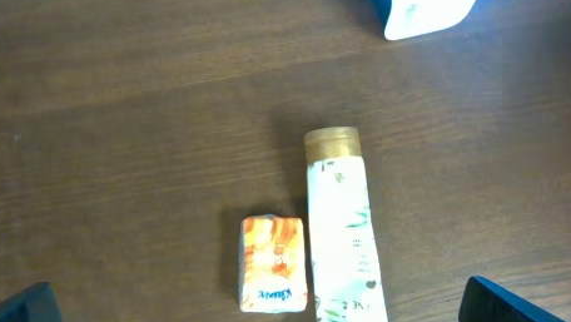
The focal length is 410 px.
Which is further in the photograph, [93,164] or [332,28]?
[332,28]

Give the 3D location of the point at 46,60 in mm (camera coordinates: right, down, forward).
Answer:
(-242, -102, 397)

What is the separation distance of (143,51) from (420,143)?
29.0cm

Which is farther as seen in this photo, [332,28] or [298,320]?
[332,28]

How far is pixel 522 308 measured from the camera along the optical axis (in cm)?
7.9

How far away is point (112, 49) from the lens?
0.404 meters

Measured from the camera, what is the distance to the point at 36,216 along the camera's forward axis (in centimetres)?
35.8

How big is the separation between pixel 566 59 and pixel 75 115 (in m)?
0.503

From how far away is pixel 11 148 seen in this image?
372mm

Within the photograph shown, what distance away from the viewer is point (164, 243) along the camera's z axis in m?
0.360

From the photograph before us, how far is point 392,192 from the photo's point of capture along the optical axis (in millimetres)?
387

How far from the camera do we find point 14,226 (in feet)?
1.162

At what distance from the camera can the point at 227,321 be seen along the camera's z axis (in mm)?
348

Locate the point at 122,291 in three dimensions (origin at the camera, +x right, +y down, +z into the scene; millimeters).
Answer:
(-143, 114, 347)

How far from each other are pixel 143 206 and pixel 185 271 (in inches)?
2.81

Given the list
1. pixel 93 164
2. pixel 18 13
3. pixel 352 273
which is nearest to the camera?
pixel 352 273

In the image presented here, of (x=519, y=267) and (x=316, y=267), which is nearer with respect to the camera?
(x=316, y=267)

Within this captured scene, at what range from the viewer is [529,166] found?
403mm

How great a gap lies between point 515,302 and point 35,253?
1.258ft

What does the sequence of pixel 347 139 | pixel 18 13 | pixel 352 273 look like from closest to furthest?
pixel 352 273
pixel 347 139
pixel 18 13

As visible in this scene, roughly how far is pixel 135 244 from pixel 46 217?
0.087m

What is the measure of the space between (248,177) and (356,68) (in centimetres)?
15.7

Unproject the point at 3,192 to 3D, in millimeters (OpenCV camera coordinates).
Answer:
(-262, 29, 361)
